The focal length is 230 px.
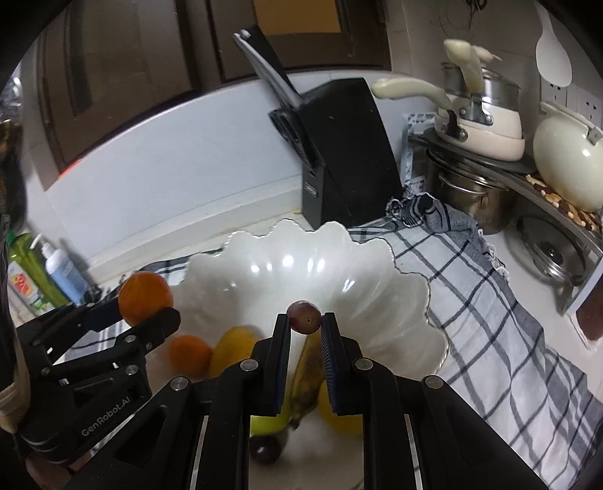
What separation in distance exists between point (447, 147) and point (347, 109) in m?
0.175

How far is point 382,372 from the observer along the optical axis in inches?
2.73

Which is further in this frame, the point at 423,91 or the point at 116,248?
the point at 116,248

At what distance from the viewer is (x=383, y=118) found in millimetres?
329

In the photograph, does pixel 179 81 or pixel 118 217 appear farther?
pixel 118 217

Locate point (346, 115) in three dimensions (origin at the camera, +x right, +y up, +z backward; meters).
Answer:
(0.052, 0.180, -0.249)

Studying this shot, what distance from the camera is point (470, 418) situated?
1.67 inches

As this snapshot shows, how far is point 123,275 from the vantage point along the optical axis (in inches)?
14.70

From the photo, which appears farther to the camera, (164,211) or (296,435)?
(164,211)

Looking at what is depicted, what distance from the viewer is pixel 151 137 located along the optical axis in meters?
0.277

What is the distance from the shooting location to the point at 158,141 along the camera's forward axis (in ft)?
0.941

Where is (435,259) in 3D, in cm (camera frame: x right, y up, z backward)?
(18.5, 0.0, -29.4)

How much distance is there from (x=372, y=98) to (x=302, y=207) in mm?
223

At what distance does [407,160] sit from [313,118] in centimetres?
22.9

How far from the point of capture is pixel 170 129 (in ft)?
0.931

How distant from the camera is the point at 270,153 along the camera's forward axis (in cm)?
37.0

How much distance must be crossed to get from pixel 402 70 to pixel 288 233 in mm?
443
